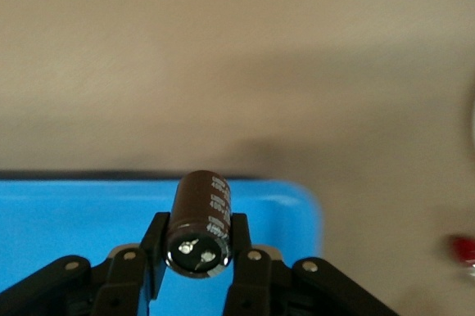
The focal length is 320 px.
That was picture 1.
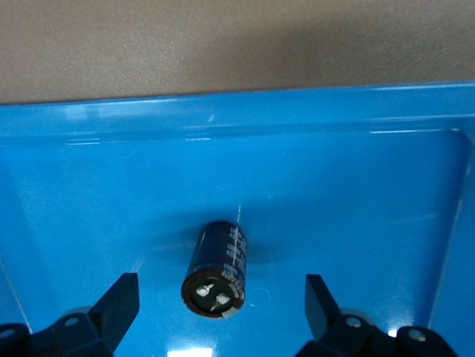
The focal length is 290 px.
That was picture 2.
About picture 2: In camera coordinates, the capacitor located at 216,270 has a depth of 12.4 cm.
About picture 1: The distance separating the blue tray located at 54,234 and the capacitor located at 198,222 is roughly 20.5 cm.
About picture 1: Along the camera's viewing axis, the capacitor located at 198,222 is 12.7 cm out.
